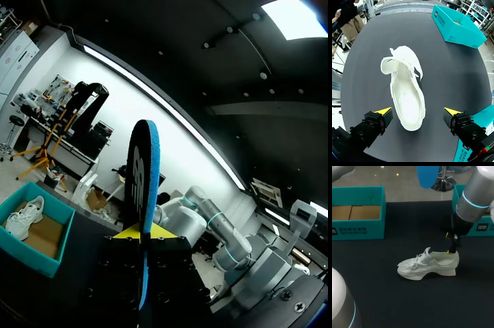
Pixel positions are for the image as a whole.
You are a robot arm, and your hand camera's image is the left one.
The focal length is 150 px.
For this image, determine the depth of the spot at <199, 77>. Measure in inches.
roughly 99.3 inches

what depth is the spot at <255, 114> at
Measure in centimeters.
roughly 189.2 centimeters

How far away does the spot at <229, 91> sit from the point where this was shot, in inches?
roughly 91.4 inches

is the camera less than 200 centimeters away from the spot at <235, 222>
no

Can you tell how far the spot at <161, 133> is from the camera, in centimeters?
roughly 329.0 centimeters

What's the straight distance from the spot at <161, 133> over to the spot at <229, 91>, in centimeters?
roughly 178.5 centimeters

